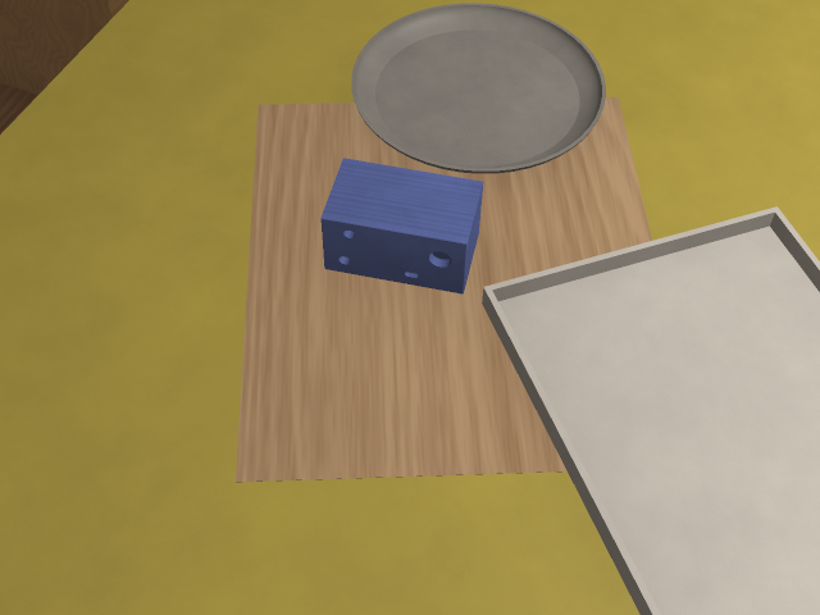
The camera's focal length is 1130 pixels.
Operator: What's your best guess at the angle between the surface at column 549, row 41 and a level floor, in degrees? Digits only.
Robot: 30
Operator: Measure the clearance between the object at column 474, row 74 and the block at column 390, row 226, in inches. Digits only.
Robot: 1.5
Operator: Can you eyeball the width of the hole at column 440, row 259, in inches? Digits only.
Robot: 0.6
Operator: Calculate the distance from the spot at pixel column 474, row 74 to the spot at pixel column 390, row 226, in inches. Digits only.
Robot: 8.1
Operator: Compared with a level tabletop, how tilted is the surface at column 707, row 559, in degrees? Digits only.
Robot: 0
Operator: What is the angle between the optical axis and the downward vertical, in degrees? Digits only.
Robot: 38
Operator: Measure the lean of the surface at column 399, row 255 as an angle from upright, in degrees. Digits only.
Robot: 0
